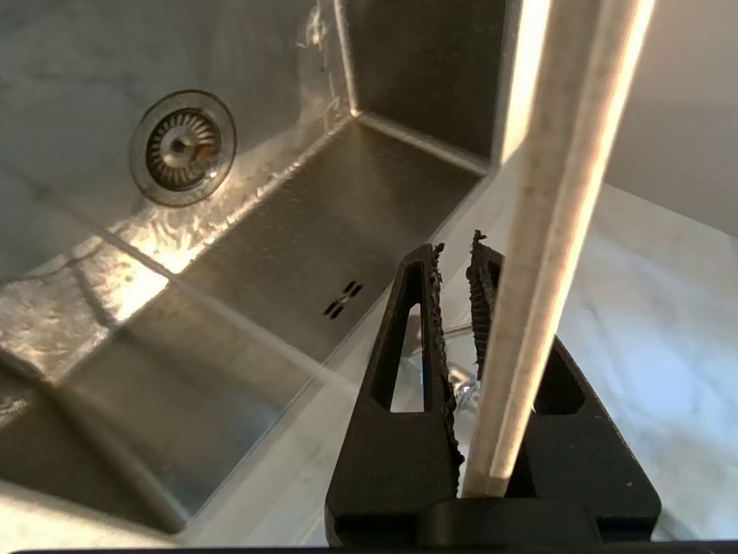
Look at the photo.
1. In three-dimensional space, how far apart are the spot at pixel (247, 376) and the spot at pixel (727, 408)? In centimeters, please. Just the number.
51.7
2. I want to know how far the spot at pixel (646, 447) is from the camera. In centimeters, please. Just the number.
50.4
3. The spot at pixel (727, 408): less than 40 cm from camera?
No
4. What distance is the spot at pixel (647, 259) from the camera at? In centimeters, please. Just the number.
64.0
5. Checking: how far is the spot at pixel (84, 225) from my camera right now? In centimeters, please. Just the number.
44.8
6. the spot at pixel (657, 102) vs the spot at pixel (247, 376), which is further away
spot at pixel (657, 102)
